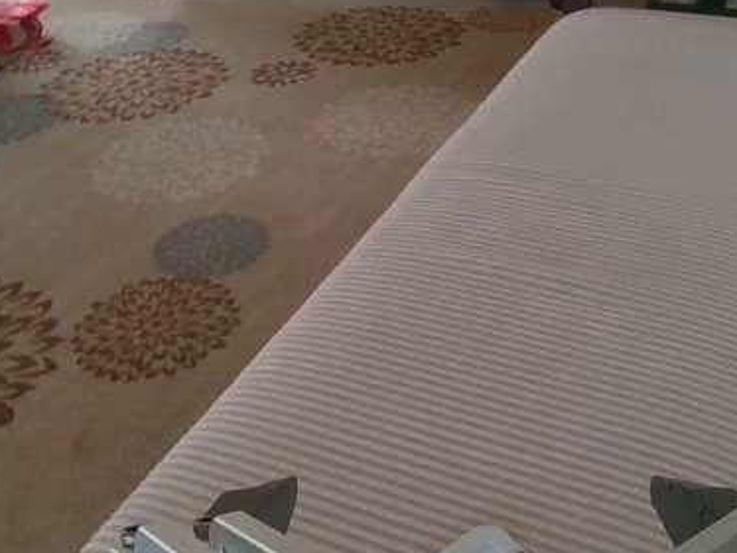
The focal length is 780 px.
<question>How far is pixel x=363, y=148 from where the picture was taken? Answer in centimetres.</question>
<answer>It's 201.3 centimetres away.</answer>
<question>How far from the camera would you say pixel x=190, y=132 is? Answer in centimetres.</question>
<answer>Looks like 215.5 centimetres.</answer>
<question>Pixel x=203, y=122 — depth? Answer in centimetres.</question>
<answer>Maybe 219.6 centimetres.</answer>
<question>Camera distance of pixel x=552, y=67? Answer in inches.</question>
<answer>Depth: 46.6 inches.</answer>
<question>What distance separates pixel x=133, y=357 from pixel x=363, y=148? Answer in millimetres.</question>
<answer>859 millimetres</answer>
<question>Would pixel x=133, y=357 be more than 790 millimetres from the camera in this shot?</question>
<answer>Yes</answer>
